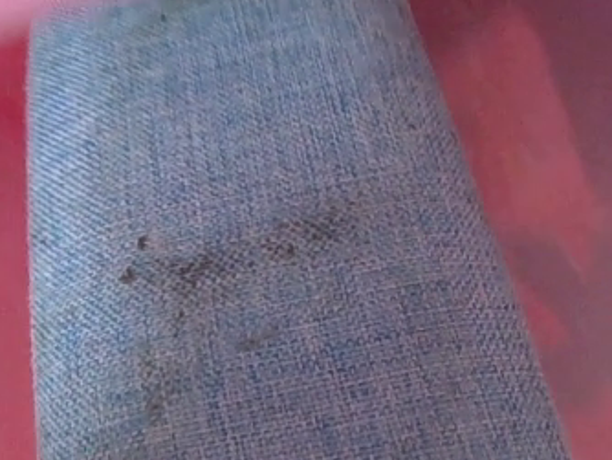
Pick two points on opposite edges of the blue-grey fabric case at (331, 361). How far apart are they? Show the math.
Physical size ≈ 6.1 cm
Edges: (37, 385), (531, 346)
Apparent size = √((531 - 37)² + (385 - 346)²) = 496 px
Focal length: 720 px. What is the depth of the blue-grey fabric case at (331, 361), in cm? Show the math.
Distance from the camera = focal length × physical size / apparent size = 720 × 6.1 / 496 = 8.9 cm
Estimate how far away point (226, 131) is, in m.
0.10
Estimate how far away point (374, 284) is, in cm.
9.1
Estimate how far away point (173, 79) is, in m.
0.10
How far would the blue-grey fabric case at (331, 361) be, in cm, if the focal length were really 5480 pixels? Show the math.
Distance from the camera = focal length × physical size / apparent size = 5480 × 6.1 / 496 = 67.4 cm
